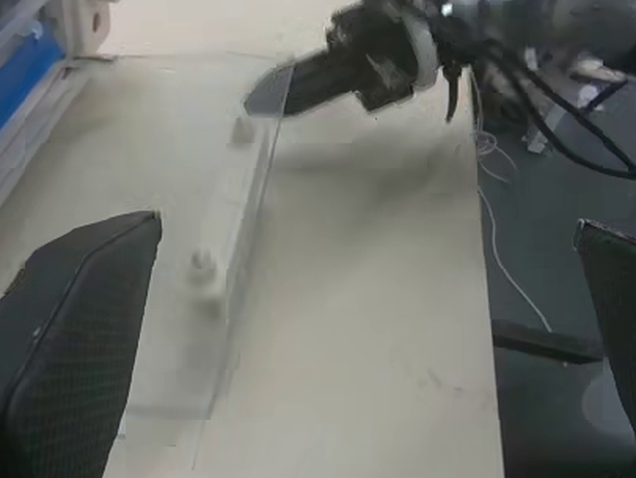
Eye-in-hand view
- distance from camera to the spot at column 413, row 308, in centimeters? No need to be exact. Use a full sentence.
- The distance from the camera to the spot at column 413, row 308 is 33 cm.
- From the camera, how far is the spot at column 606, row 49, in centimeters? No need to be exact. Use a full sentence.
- The range from the camera to the spot at column 606, row 49 is 36 cm.
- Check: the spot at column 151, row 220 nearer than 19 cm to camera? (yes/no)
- Yes
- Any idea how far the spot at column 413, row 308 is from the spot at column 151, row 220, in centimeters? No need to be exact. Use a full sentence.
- The spot at column 151, row 220 lies at a distance from the spot at column 413, row 308 of about 25 cm.
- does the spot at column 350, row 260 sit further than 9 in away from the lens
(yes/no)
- Yes
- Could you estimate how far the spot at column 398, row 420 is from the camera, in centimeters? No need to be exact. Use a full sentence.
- The camera sees the spot at column 398, row 420 at a depth of 29 cm.
